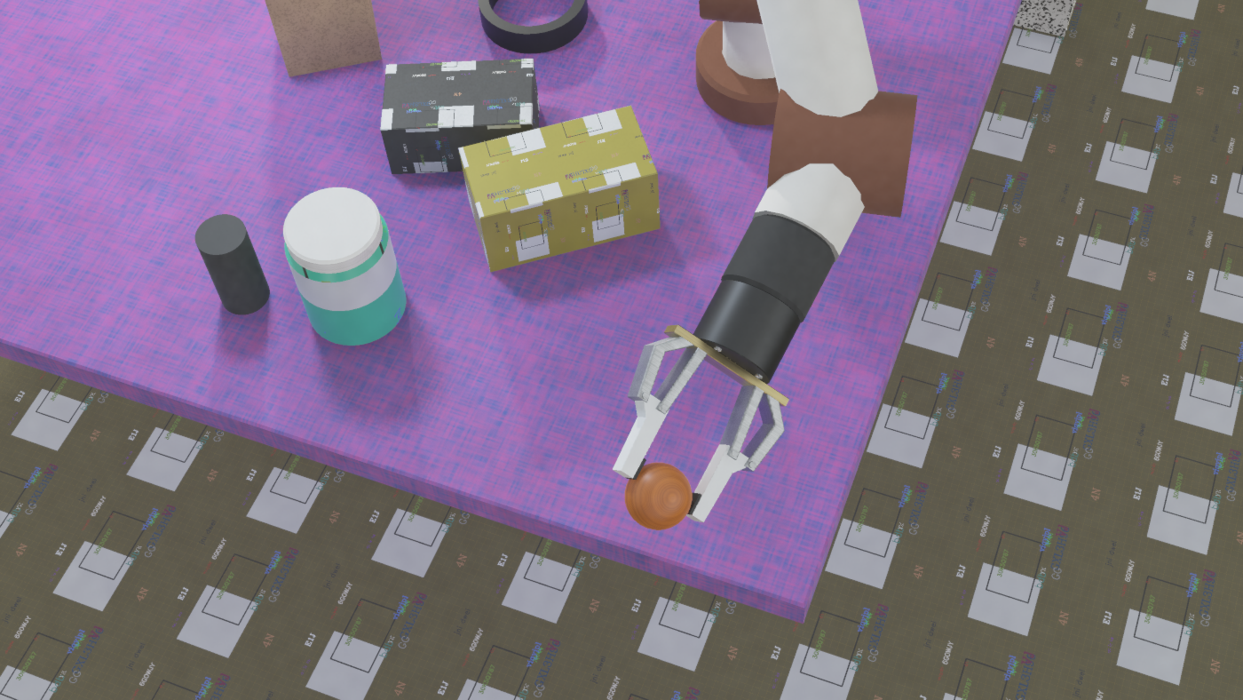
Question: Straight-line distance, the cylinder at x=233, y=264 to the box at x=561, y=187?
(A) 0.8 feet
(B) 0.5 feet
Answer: A

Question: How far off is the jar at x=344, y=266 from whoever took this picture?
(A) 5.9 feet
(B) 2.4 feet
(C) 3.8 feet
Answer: C

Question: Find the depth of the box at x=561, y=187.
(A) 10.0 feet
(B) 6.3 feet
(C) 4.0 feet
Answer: C

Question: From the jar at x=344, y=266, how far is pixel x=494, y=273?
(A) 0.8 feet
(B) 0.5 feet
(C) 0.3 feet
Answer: B

